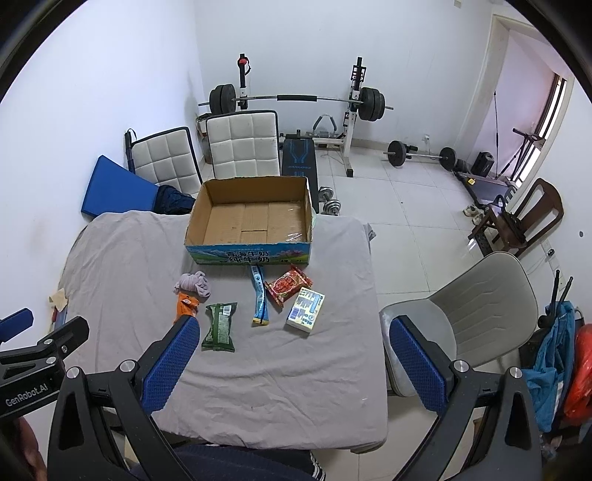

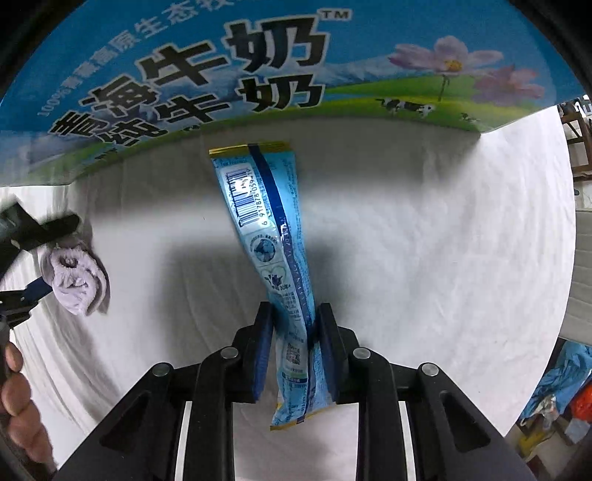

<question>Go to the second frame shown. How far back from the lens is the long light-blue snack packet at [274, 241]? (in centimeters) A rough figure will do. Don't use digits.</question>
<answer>ten centimetres</answer>
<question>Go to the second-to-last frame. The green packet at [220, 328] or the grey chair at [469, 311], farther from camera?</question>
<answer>the grey chair</answer>
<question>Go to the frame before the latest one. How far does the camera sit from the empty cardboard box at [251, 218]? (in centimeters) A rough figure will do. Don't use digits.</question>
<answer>seventy-two centimetres</answer>
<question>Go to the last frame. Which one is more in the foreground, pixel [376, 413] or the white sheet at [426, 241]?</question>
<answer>pixel [376, 413]</answer>
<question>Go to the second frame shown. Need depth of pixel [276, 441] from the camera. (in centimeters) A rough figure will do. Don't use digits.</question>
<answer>twelve centimetres</answer>
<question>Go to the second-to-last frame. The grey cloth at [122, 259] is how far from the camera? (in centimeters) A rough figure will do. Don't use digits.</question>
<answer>sixty-two centimetres</answer>
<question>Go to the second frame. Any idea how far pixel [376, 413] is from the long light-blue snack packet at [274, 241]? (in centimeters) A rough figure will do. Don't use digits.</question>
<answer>seven centimetres</answer>
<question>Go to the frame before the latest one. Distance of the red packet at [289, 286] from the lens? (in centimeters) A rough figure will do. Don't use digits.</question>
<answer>fifty-seven centimetres</answer>
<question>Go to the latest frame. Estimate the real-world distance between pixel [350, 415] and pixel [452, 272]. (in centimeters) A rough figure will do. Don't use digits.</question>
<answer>eleven centimetres</answer>
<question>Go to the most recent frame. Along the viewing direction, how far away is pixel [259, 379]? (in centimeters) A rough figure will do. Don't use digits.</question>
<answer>six centimetres</answer>
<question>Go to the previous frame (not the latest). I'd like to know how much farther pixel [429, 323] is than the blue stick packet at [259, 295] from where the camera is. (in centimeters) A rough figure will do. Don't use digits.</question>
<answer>twenty-five centimetres</answer>
